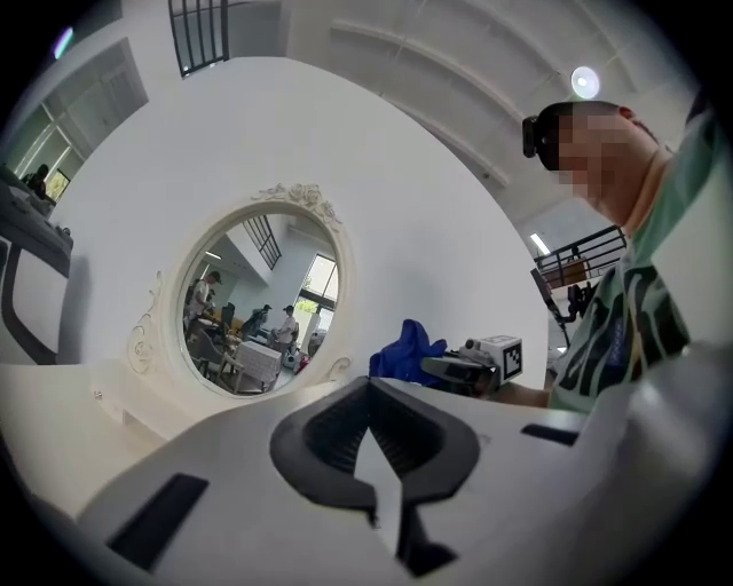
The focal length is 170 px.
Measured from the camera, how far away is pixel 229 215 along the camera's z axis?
1.359 feet

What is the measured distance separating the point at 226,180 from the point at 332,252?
1.494 feet

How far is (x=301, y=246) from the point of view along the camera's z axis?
1.656 feet

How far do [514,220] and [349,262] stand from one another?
503.3 cm

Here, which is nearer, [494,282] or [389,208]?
[389,208]

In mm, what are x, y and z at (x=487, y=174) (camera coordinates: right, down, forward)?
(2926, -2870, 3183)

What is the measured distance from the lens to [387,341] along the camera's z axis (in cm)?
49.9

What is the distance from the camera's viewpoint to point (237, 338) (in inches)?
15.78

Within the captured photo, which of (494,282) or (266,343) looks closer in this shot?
(266,343)

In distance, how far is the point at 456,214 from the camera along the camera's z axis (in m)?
0.756

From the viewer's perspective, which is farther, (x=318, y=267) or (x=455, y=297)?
(x=455, y=297)

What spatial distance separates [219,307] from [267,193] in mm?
369

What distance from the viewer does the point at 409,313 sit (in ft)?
1.788

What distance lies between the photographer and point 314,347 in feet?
1.433

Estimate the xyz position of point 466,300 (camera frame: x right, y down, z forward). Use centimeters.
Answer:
(41.1, 3.2, 64.9)

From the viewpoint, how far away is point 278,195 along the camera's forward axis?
18.14 inches

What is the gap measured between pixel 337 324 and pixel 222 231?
45.3cm
